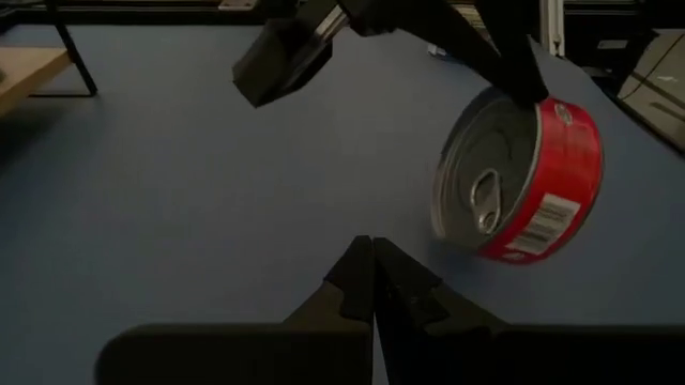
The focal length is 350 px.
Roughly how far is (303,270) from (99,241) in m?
0.127

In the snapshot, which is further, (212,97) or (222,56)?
(222,56)

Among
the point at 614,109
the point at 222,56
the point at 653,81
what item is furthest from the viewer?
the point at 653,81

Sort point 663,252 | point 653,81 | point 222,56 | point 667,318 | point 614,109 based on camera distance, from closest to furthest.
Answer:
point 667,318 → point 663,252 → point 614,109 → point 222,56 → point 653,81

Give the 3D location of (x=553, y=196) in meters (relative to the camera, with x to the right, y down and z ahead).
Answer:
(0.079, 0.000, 0.131)

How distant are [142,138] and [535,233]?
292 mm

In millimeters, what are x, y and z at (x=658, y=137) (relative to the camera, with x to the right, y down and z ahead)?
(273, -51, 298)

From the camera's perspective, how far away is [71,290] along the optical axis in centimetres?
18.4

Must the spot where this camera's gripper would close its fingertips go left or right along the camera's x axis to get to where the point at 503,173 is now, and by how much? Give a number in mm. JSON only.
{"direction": "right", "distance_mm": 60}

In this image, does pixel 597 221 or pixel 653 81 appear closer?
pixel 597 221

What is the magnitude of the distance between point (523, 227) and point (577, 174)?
0.091 ft

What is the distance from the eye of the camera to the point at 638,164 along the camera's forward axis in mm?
271

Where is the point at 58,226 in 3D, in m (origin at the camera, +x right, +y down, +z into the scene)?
(-0.180, 0.019, 0.216)

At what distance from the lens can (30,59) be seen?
0.291m

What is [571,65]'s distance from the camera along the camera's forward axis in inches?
15.90

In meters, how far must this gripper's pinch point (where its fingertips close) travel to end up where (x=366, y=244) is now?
0.013

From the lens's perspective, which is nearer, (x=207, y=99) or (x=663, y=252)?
(x=663, y=252)

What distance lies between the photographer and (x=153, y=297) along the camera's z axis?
0.181 meters

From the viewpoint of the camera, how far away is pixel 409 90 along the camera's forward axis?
35.3 cm

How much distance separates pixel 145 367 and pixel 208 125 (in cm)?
29.3

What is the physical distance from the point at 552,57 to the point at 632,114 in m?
0.136

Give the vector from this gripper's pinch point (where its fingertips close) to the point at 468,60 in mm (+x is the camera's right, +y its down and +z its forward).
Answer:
(38, -71, 24)

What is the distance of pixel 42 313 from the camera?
0.173 m

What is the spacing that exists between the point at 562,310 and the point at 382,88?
257mm

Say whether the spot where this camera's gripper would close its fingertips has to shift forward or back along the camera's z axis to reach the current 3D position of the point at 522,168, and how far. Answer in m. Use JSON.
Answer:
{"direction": "forward", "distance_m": 0.032}

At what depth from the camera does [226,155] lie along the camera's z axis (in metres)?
0.270

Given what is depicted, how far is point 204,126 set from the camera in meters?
0.299
